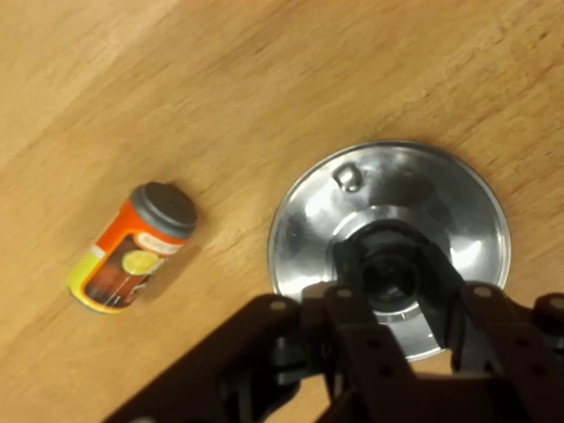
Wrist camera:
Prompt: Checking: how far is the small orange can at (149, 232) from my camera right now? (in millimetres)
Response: 169 mm

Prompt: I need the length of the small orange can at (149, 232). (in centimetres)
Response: 5.8 cm

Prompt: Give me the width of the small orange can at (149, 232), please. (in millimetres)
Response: 25 mm

